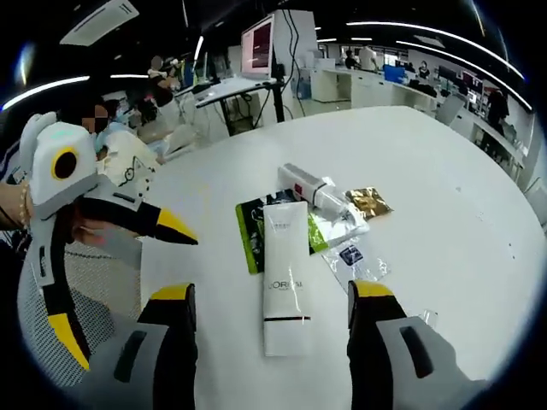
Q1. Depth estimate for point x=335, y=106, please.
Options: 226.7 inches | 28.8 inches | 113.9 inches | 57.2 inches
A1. 113.9 inches

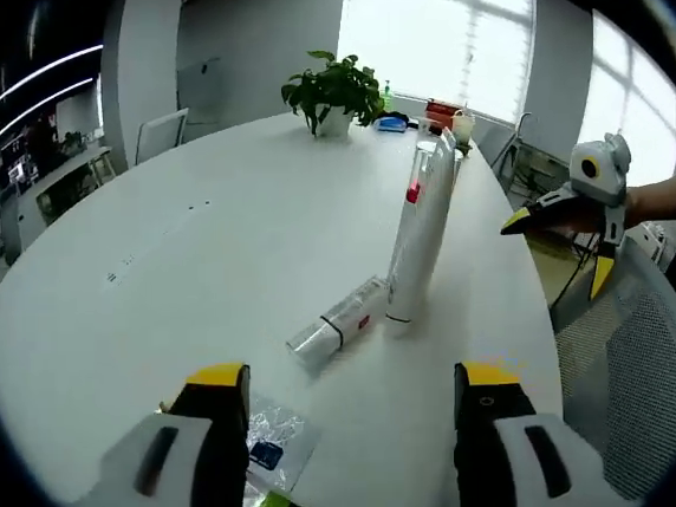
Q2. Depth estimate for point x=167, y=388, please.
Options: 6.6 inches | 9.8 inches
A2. 6.6 inches

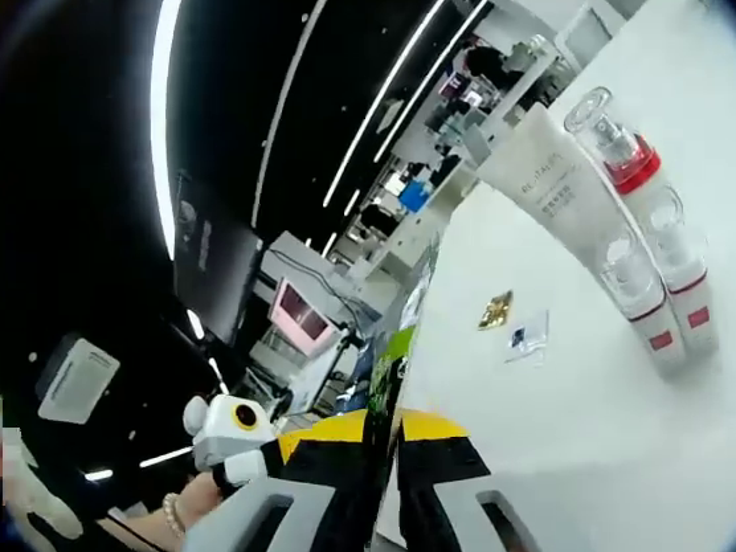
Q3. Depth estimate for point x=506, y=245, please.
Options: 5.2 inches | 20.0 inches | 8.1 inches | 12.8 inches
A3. 20.0 inches

